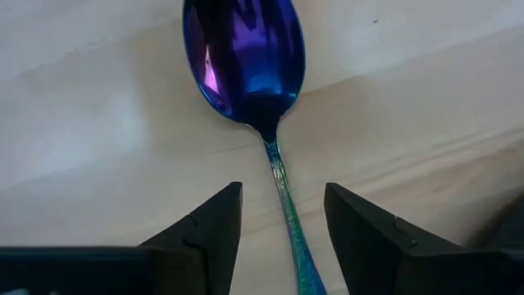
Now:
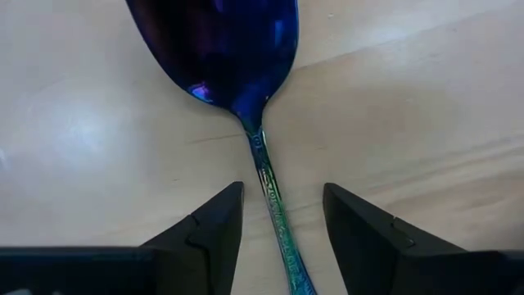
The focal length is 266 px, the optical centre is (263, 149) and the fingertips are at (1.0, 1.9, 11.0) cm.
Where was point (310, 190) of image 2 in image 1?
[315, 184]
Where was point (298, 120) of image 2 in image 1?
[306, 130]
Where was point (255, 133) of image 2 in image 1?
[271, 143]
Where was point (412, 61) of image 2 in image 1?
[392, 84]
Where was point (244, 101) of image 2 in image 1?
[262, 116]
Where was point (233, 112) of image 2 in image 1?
[253, 125]
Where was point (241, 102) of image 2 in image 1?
[260, 118]
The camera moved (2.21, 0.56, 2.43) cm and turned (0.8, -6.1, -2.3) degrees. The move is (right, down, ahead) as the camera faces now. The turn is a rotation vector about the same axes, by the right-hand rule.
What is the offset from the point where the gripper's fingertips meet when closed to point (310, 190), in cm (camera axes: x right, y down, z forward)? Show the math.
In image 1: (315, 184)
Lens distortion: small
Corrected for the turn = (315, 184) rotated by (-0.8, 6.1, 2.3) degrees = (344, 191)
Parallax in x = 344 − 310 = 34 px
Pixels from centre = 344 − 263 = 81 px
Depth = (focal length × move right − pixels from centre × move ahead) ÷ parallax = (266 × 2.21 − 81 × 2.43) ÷ 34 = (587.86 − 196.83) ÷ 34 = 391.03 ÷ 34 = 11.5 cm
Right of the camera = (x − centre x) × depth ÷ focal length = (310 − 263) × 11.5 ÷ 266 = 2.0 cm
Down from the camera = (y − centre y) × depth ÷ focal length = (190 − 149) × 11.5 ÷ 266 = 1.8 cm
Offset = (right, down, depth) − fingertips = (2.0, 1.8, 11.5) − (1.0, 1.9, 11.0) = (1.0, -0.1, 0.5) cm
If I closed now, would that point be between the fingertips? maybe
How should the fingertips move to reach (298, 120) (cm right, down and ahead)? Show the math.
In image 1: (306, 130)
Lens distortion: small
Corrected for the turn = (306, 130) rotated by (-0.8, 6.1, 2.3) degrees = (336, 136)
Parallax in x = 336 − 298 = 38 px
Pixels from centre = 336 − 263 = 73 px
Depth = (focal length × move right − pixels from centre × move ahead) ÷ parallax = (266 × 2.21 − 73 × 2.43) ÷ 38 = (587.86 − 177.39) ÷ 38 = 410.47 ÷ 38 = 10.8 cm
Right of the camera = (x − centre x) × depth ÷ focal length = (298 − 263) × 10.8 ÷ 266 = 1.4 cm
Down from the camera = (y − centre y) × depth ÷ focal length = (120 − 149) × 10.8 ÷ 266 = -1.2 cm
Offset = (right, down, depth) − fingertips = (1.4, -1.2, 10.8) − (1.0, 1.9, 11.0) = (0.4, -3.1, -0.2) cm
If I closed now, would that point be between the fingertips? no
